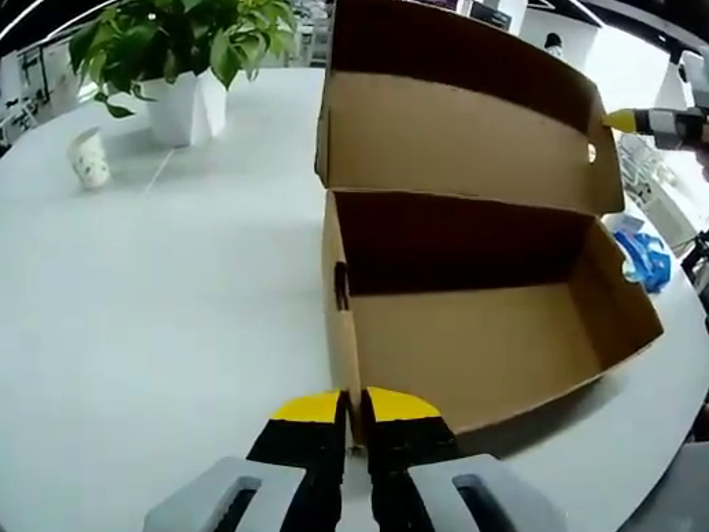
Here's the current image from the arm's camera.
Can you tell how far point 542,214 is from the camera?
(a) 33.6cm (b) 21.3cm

b

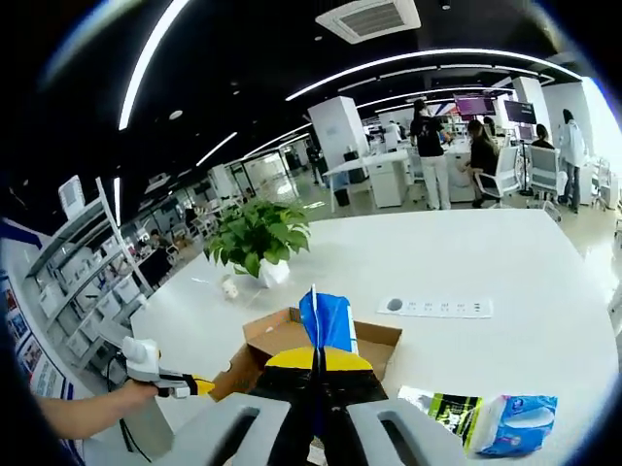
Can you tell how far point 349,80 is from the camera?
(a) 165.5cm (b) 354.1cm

b

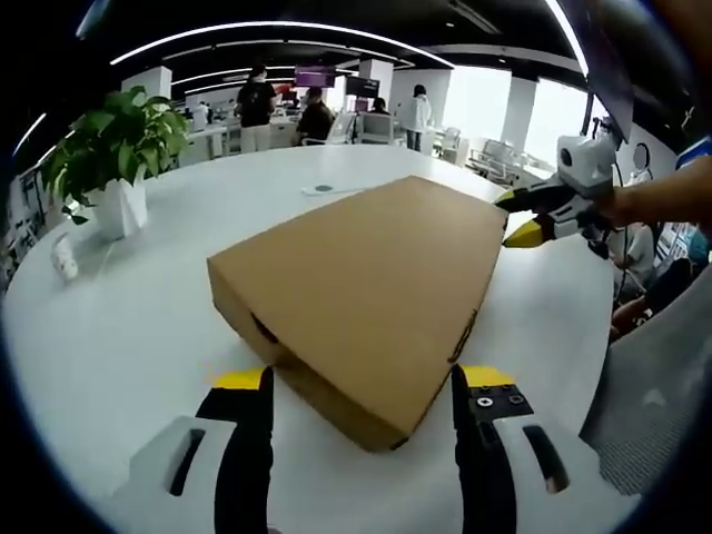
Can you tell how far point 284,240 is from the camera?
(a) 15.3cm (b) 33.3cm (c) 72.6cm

a

